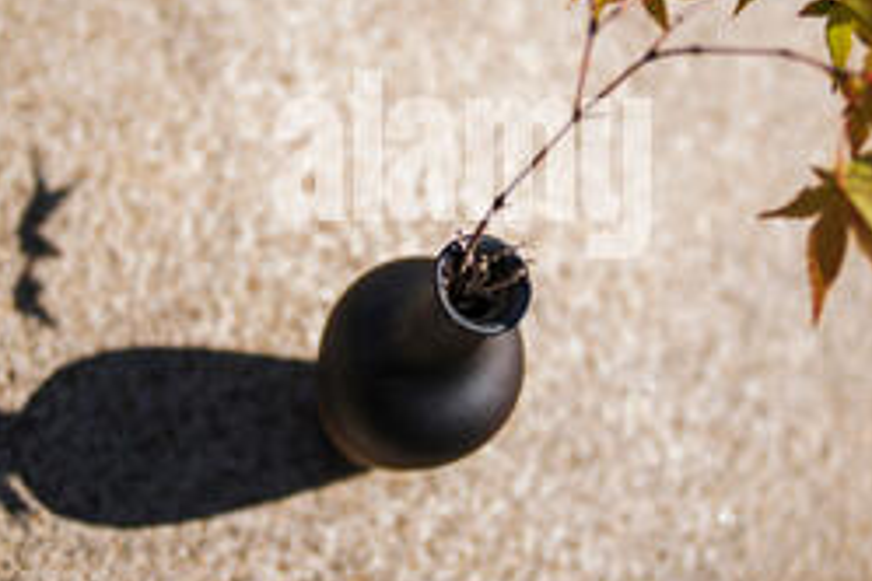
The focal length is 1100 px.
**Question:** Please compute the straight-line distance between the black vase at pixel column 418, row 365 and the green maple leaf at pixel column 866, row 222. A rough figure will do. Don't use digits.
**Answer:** Twenty-two centimetres

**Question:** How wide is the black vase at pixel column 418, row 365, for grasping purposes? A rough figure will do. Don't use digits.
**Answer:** Nine centimetres

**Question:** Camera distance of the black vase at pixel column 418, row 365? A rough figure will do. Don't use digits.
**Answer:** Forty-eight centimetres

